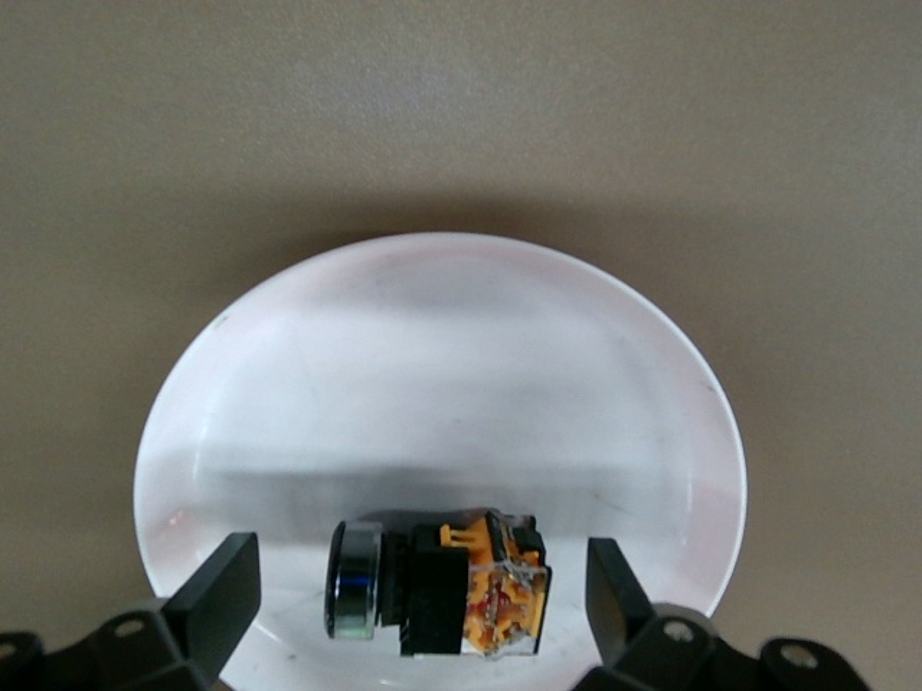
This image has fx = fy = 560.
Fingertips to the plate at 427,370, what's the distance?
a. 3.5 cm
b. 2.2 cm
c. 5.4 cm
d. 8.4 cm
c
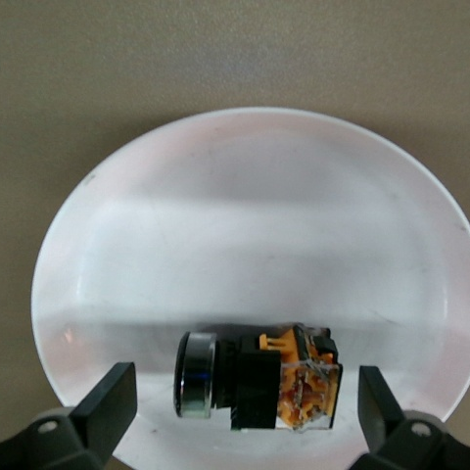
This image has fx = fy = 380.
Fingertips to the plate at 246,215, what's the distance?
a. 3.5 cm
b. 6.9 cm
b
